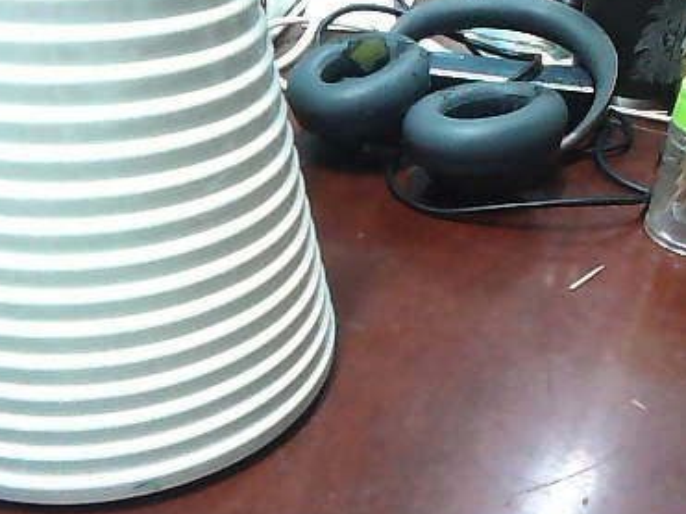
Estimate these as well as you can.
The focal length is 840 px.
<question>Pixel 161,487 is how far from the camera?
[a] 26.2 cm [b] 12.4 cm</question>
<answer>a</answer>
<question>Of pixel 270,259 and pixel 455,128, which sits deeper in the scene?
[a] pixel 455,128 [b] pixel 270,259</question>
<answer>a</answer>
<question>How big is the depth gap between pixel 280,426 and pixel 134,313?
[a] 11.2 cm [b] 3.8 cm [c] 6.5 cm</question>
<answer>b</answer>
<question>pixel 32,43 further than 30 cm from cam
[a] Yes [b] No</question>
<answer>b</answer>
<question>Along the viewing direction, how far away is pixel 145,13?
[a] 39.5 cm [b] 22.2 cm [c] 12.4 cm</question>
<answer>b</answer>
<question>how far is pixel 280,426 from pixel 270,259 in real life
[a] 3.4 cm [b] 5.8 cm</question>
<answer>b</answer>
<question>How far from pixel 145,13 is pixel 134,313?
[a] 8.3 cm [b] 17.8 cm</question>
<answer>a</answer>
